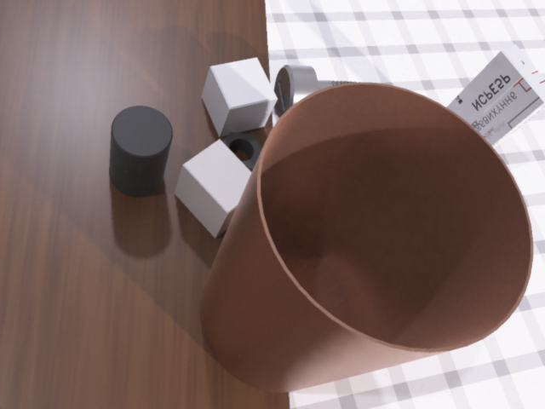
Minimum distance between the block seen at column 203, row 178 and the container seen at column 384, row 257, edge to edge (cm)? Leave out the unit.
1.1
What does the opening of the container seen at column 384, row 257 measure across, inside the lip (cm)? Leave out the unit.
10.1
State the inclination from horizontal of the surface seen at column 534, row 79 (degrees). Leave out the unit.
1
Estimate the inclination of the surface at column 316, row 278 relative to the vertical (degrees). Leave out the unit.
90
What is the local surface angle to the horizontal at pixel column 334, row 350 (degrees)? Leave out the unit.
88
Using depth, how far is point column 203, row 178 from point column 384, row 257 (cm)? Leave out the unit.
10.8
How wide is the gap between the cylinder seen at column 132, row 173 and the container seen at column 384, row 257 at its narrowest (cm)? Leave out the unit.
5.7
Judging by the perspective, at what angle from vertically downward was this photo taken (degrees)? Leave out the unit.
31
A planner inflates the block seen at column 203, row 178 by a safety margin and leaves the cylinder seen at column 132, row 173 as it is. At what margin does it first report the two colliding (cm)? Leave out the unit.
1.0
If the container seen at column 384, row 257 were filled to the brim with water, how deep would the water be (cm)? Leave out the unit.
14.6
